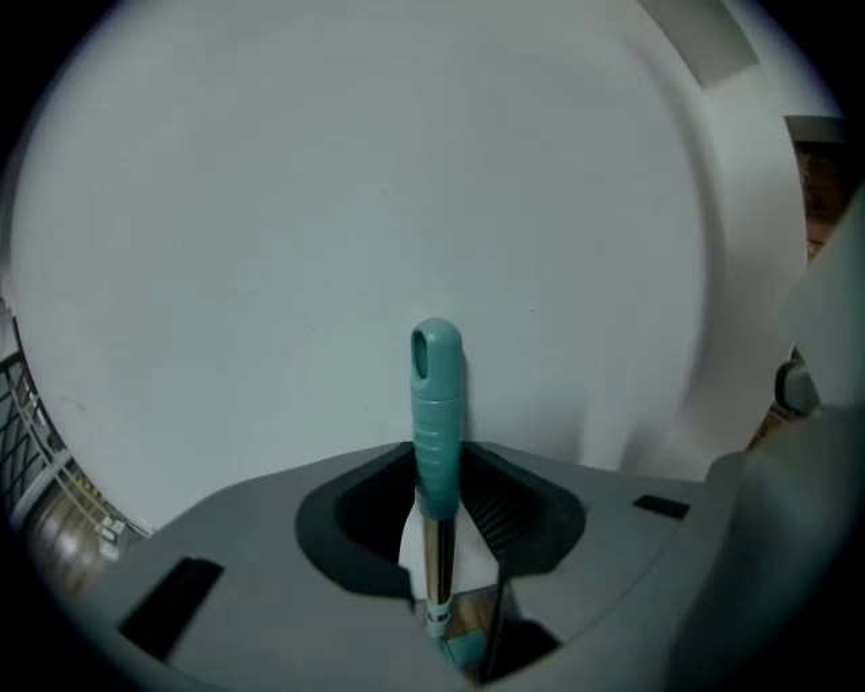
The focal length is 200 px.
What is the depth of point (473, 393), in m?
0.096
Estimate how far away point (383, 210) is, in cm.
7.5
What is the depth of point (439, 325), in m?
0.084
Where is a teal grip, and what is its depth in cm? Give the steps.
Position in the image: (437, 342)
Endpoints: (412, 418), (462, 418)
Apparent span = 462 - 412 = 50 px
Actual span ≈ 2.2 cm
Distance = focal length × actual span / apparent span = 200 × 2.2 / 50 = 8.8 cm
